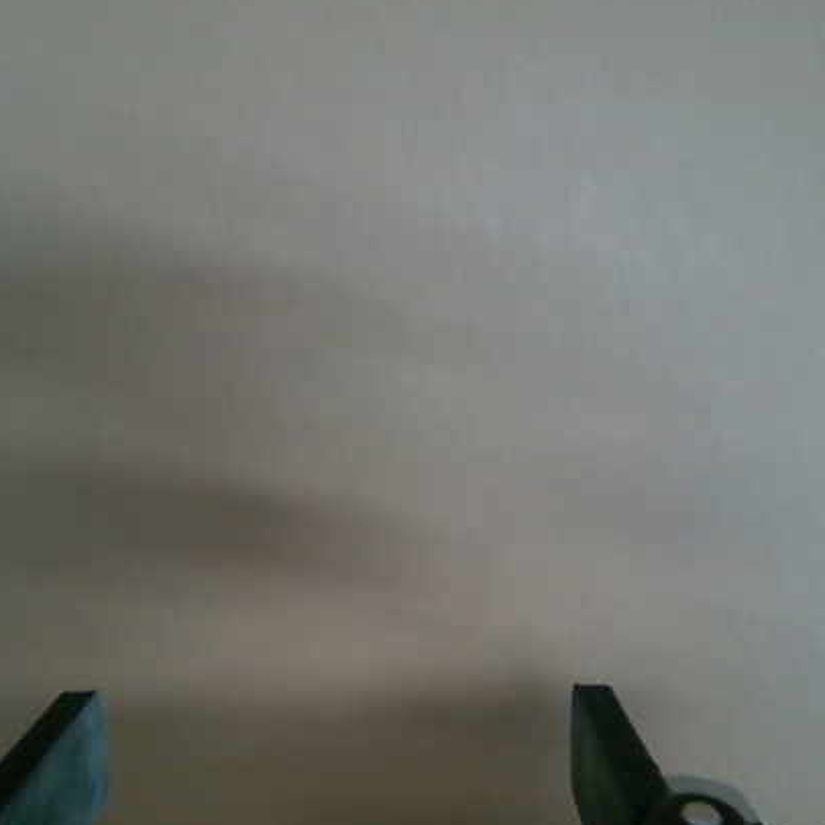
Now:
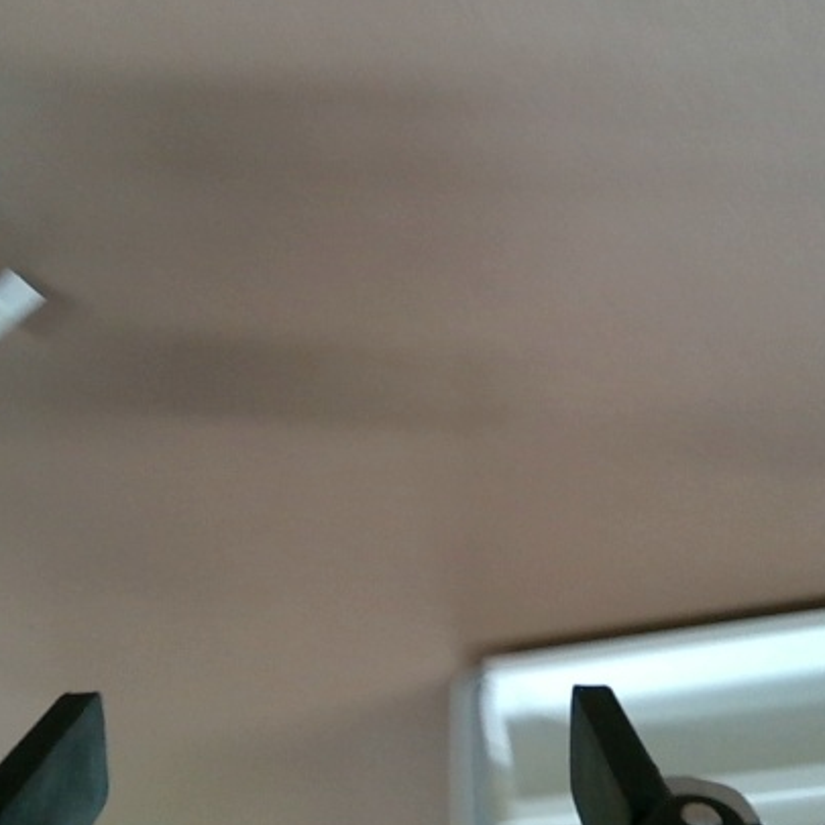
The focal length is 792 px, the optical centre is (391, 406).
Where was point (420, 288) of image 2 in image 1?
[14, 458]
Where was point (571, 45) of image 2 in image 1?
[250, 198]
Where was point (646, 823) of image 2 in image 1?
on the gripper
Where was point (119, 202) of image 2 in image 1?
out of view
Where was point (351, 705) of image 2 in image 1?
out of view
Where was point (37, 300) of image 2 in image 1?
out of view
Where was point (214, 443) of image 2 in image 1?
out of view
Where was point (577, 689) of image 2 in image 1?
on the gripper
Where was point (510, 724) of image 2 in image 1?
out of view
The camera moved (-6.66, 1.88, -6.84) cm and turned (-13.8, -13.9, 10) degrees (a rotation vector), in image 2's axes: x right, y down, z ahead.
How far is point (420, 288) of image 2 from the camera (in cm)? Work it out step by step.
Match in image 1: (14, 458)
Lens distortion: small
Corrected for the turn = (14, 458) rotated by (13.8, 13.9, -10) degrees = (225, 314)
Parallax in x = 225 - 420 = -195 px
Pixels from centre = 225 - 391 = -166 px
Depth = (focal length * move right - pixels from centre * move ahead) / parallax = (792 * (-6.66) - (-166) * (-6.84)) / (-195) = (-5274.72 - 1135.44) / (-195) = -6410.16 / (-195) = 32.9 cm
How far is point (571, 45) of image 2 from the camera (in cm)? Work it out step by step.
Match in image 1: (250, 198)
Lens distortion: small
Corrected for the turn = (250, 198) rotated by (13.8, 13.9, -10) degrees = (385, -4)
Parallax in x = 385 - 571 = -186 px
Pixels from centre = 385 - 391 = -6 px
Depth = (focal length * move right - pixels from centre * move ahead) / parallax = (792 * (-6.66) - (-6) * (-6.84)) / (-186) = (-5274.72 - 41.04) / (-186) = -5315.76 / (-186) = 28.6 cm
